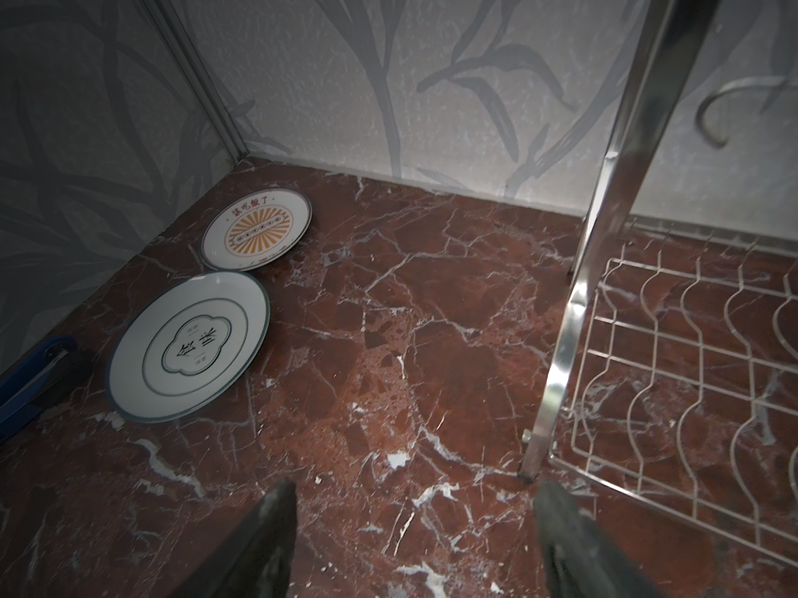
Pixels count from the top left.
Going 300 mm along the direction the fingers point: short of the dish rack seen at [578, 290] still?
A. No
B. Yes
A
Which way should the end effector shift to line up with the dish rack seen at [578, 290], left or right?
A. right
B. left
A
